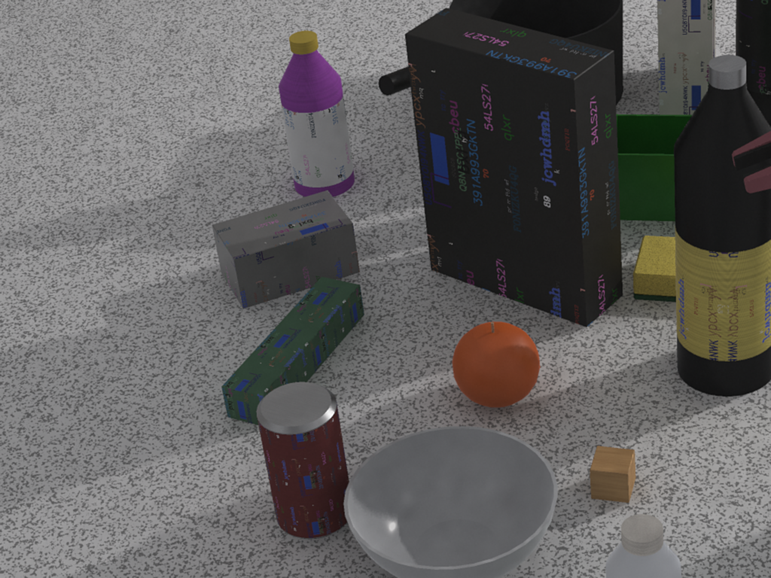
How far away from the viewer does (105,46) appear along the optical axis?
2282 mm

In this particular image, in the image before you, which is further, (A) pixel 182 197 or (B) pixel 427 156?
(A) pixel 182 197

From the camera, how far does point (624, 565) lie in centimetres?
123.9

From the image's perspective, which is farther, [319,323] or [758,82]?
[758,82]

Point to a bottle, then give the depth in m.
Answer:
(722, 242), 1.451 m

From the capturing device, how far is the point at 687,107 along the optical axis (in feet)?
6.179

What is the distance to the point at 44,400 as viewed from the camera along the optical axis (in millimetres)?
1649

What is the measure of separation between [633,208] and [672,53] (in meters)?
0.187

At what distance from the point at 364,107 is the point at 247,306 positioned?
1.364 feet

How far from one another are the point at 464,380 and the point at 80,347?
41.5 cm

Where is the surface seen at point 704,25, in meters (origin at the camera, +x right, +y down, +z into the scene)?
(0.338, -0.279, 1.824)

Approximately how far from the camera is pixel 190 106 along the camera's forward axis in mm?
2114

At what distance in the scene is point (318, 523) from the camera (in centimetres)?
143.2

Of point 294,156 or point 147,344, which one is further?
point 294,156

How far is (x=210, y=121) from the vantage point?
207.7 centimetres

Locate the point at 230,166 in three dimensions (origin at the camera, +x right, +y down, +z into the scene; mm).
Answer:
(-179, -141, 1981)

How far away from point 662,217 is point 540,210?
0.745 ft

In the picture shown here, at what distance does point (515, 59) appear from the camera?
1.542 m
